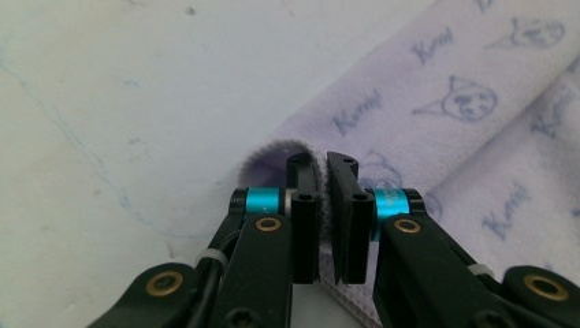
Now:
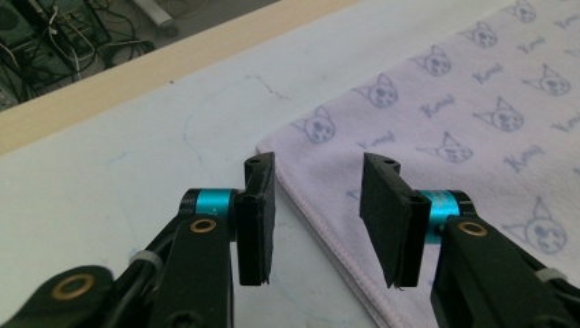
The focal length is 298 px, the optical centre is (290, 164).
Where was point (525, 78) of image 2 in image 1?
out of view
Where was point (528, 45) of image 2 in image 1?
out of view
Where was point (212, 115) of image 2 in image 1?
[44, 34]
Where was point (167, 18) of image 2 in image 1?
out of view
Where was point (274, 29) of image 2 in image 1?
out of view
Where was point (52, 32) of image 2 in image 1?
out of view
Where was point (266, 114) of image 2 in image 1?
[117, 25]
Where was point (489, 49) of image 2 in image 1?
out of view
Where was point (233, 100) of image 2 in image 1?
[72, 14]
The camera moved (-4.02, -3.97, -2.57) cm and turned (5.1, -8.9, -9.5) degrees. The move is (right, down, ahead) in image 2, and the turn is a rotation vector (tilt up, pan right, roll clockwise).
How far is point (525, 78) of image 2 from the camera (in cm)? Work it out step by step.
In image 1: out of view, so can't triangulate
Estimated depth ≈ 21.9 cm
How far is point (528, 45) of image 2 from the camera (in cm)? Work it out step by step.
In image 1: out of view, so can't triangulate
Estimated depth ≈ 23.8 cm
